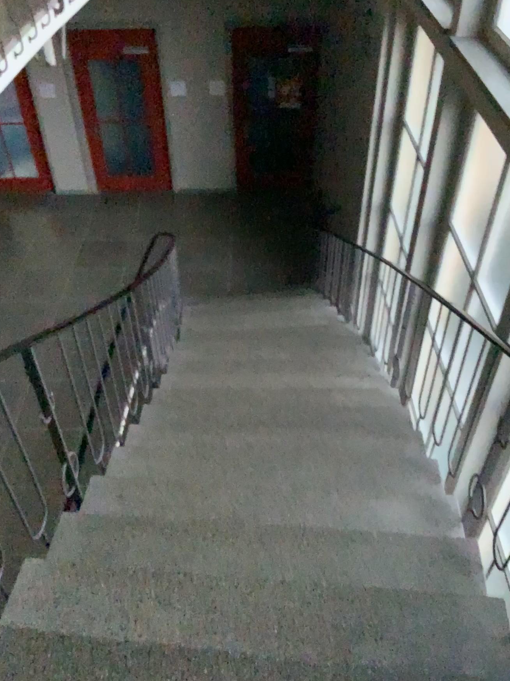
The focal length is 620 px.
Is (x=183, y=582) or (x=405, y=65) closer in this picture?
(x=183, y=582)

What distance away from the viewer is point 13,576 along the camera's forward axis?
2.11m

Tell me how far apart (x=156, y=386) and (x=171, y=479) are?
134 centimetres

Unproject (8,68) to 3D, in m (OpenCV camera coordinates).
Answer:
(-1.43, -1.58, 3.59)

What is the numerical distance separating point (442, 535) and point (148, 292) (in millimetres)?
2540

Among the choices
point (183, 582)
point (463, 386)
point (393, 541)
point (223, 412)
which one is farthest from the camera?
point (463, 386)

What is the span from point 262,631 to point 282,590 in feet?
0.61

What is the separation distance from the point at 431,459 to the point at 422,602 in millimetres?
1303

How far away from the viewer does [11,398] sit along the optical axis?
210 cm

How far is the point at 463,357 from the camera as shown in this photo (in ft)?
13.4

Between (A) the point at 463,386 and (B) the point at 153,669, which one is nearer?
(B) the point at 153,669

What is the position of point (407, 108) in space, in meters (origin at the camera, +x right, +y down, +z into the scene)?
(1.18, -1.78, 4.76)

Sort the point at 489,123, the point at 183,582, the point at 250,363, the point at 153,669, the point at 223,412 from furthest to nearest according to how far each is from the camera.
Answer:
1. the point at 250,363
2. the point at 223,412
3. the point at 489,123
4. the point at 183,582
5. the point at 153,669

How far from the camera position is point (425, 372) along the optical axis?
14.9 feet

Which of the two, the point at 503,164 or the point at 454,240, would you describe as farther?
the point at 454,240

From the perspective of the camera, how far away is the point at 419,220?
4373 millimetres

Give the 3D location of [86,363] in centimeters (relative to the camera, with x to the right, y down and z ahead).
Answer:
(-75, 10, 281)

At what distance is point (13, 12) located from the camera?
12.5ft

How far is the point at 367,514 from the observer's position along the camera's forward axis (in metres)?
2.59

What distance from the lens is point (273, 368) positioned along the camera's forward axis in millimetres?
4528

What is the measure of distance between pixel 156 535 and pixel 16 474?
566 millimetres

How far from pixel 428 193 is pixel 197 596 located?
318 centimetres

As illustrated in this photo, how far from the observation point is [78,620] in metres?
1.94
